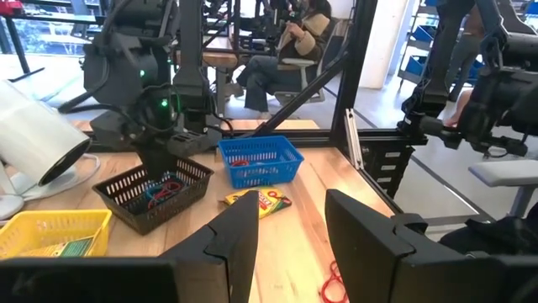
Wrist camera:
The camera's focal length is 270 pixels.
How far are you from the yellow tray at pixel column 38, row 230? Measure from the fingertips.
40.7 cm
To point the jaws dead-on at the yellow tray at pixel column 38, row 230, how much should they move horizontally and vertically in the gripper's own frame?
31.6 cm left, 15.9 cm down
